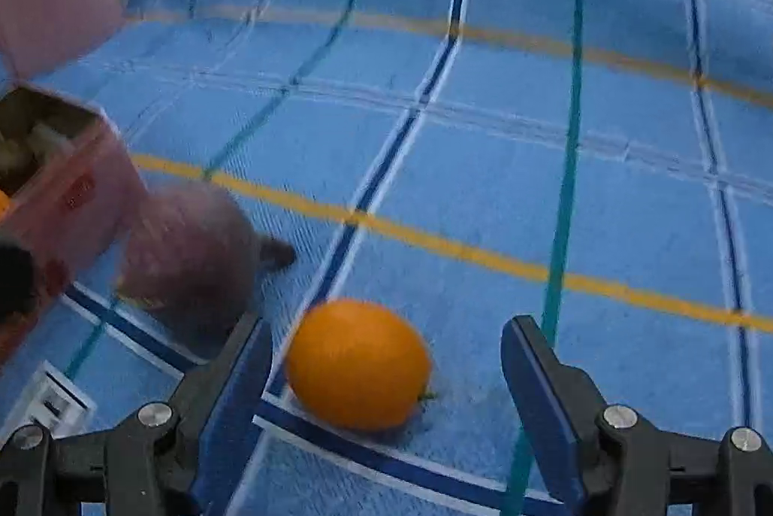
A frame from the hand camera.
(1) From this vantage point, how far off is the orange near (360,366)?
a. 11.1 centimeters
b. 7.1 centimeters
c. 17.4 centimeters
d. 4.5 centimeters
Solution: a
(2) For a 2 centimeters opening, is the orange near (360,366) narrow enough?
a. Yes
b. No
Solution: b
